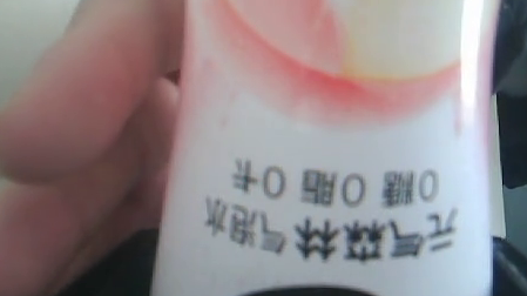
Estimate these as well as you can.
How far is the pink bottle located at column 323, row 290 from where the picture was taken?
A: 0.04 metres B: 0.07 metres C: 0.02 metres
Answer:
B
